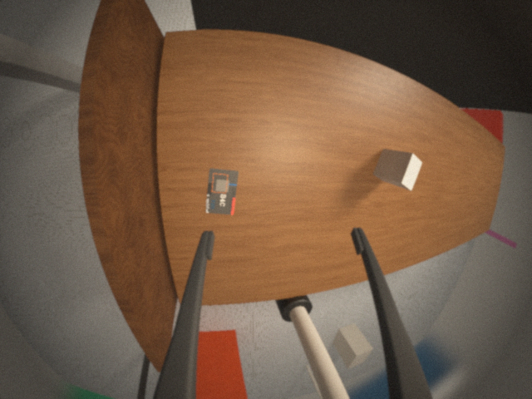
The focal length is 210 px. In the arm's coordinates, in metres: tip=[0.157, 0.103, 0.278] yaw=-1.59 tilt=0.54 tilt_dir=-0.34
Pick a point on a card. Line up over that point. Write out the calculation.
Card: pixel (221, 191)
Where the gripper would land: (240, 169)
Offset right in the picture ≈ -0.038 m
Offset up in the picture ≈ -0.041 m
Picture right, in the arm's axes = (cos(yaw), sin(yaw)) = (cos(-1.59), sin(-1.59)) = (-0.019, -1.000)
Picture up, in the arm's axes = (-sin(yaw), cos(yaw)) = (1.000, -0.019)
Move = offset right * picture right + offset up * picture up = -0.038 * (-0.019, -1.000) + (-0.041) * (1.000, -0.019) = (-0.040, 0.039) m
New position = tip + move = (0.157, 0.103) + (-0.040, 0.039) = (0.117, 0.142) m
Length of the move = sqrt((-0.040)^2 + 0.039^2) = 0.056 m
Lined up before the move (within 0.02 m)? 0.056 >= 0.02, so no
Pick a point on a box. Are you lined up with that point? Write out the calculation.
Box: pixel (397, 168)
Where the gripper would land: (240, 169)
Offset right in the picture ≈ 0.317 m
Offset up in the picture ≈ 0.011 m
Picture right, in the arm's axes = (cos(yaw), sin(yaw)) = (cos(-1.59), sin(-1.59)) = (-0.019, -1.000)
Picture up, in the arm's axes = (-sin(yaw), cos(yaw)) = (1.000, -0.019)
Move = offset right * picture right + offset up * picture up = 0.317 * (-0.019, -1.000) + 0.011 * (1.000, -0.019) = (0.005, -0.317) m
New position = tip + move = (0.157, 0.103) + (0.005, -0.317) = (0.162, -0.214) m
Length of the move = sqrt(0.005^2 + (-0.317)^2) = 0.317 m
Lined up (within 0.02 m)? 0.317 >= 0.02, so no
